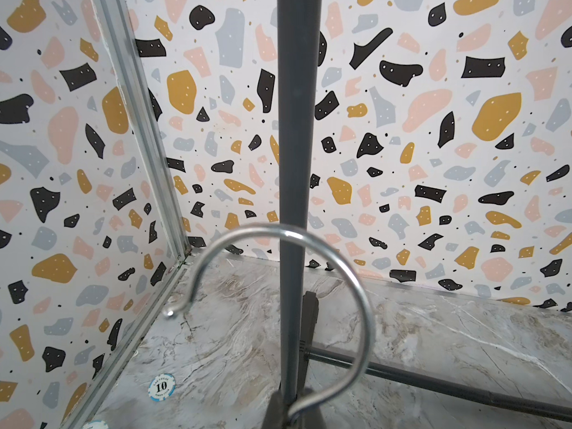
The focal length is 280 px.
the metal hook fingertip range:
6 centimetres
